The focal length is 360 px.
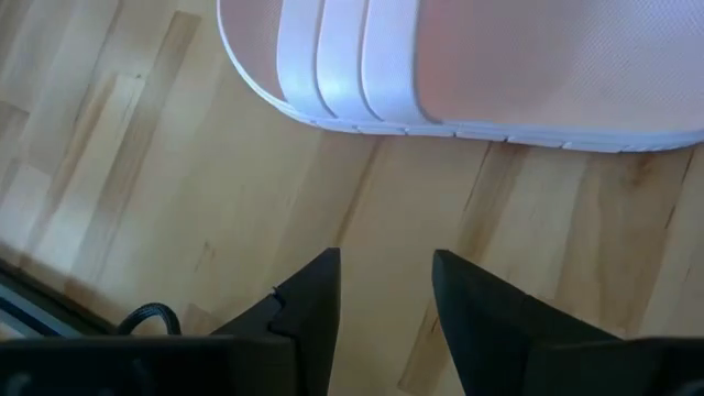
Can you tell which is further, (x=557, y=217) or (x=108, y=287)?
(x=108, y=287)

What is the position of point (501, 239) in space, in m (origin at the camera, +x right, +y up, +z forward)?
(0.074, -0.019, 0.180)

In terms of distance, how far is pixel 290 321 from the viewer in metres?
0.06

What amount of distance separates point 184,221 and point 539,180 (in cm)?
20.5

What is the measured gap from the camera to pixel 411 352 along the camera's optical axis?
18.5 centimetres

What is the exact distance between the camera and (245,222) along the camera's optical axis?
8.35 inches

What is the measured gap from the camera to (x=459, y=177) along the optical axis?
187 millimetres

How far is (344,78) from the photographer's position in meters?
0.15

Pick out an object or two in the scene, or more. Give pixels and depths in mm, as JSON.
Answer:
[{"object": "pink slide", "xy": [462, 66], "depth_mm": 191}]

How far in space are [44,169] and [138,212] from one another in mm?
88

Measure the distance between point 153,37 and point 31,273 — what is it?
0.602ft

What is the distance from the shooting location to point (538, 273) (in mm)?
175

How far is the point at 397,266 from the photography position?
190mm

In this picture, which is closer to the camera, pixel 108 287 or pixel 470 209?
pixel 470 209

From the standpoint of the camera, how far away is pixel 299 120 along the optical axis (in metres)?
0.21

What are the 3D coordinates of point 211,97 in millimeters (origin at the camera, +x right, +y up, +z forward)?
(-91, 66, 226)

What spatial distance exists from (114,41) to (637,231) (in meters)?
0.34
